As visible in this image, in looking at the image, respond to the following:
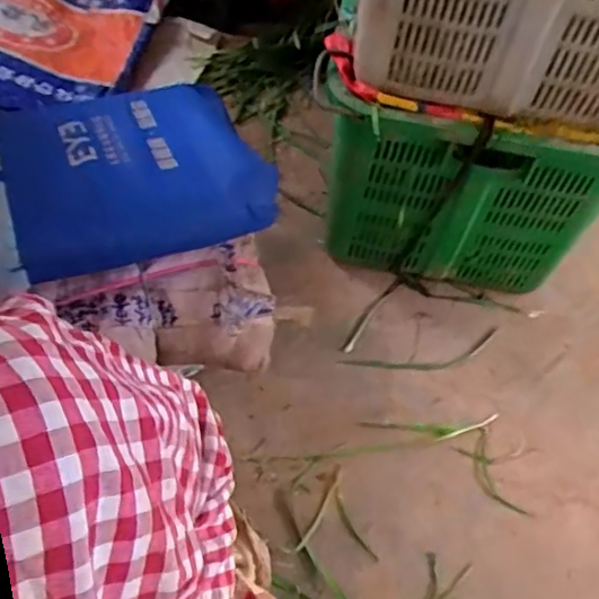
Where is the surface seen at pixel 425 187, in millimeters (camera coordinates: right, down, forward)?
(186, -165, 1000)

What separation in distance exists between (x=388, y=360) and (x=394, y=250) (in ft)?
0.605

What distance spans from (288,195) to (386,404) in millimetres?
456

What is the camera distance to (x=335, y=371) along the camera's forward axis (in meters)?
1.065

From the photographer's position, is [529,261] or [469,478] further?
[529,261]

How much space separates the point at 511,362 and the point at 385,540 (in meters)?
0.359

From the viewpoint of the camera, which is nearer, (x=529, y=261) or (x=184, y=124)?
(x=184, y=124)

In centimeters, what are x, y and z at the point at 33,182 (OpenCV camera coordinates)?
(-34.7, -15.3, 87.5)

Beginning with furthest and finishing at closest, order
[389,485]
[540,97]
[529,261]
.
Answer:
[529,261]
[389,485]
[540,97]

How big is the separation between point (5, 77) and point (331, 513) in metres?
1.001

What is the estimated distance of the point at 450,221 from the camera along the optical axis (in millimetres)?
1043

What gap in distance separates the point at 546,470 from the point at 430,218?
0.415m

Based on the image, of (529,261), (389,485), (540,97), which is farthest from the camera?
(529,261)

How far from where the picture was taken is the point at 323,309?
1.129 metres

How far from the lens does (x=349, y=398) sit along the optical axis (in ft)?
3.416

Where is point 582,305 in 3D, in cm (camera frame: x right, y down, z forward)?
(48.2, 1.0, 115.5)

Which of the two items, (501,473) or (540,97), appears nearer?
(540,97)

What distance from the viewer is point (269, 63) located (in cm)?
148.0

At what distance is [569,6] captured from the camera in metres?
0.758

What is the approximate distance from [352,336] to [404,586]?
385 millimetres

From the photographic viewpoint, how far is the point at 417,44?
815mm

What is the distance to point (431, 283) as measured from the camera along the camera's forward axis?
1.153 metres

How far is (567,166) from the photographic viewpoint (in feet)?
3.009
